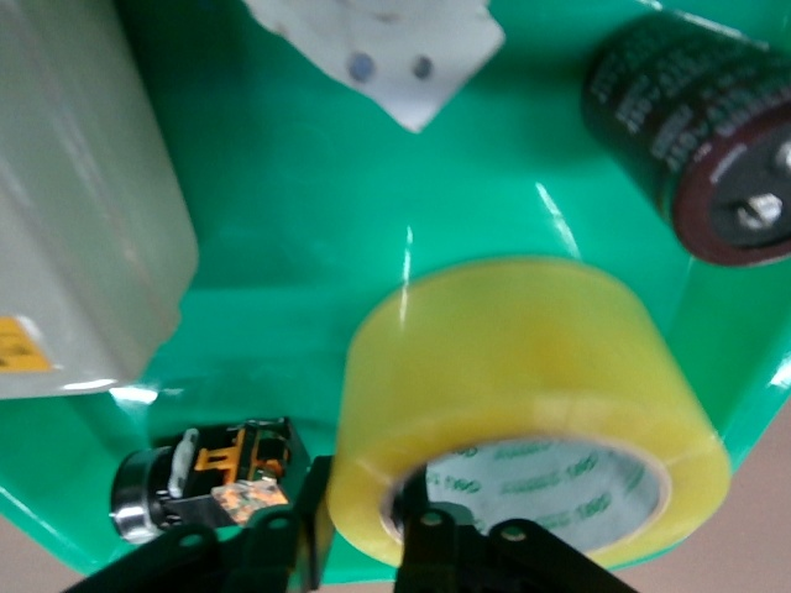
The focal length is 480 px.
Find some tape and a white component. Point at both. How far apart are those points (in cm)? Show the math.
Tape: pixel (523, 379), depth ≈ 10.6 cm
White component: pixel (408, 52), depth ≈ 7.2 cm
Offset across the image ≈ 6.1 cm
Depth offset = 10.6 − 7.2 = 3.4 cm
Straight-line distance = √(offset across the image² + depth offset²) = √(6.1² + 3.4²) = 7.0 cm
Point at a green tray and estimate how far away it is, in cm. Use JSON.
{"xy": [309, 190], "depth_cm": 12.5}
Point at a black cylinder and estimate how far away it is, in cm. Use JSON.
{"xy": [687, 99], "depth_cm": 7.3}
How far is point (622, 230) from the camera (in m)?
0.132
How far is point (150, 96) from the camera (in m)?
0.109
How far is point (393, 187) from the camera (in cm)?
12.4
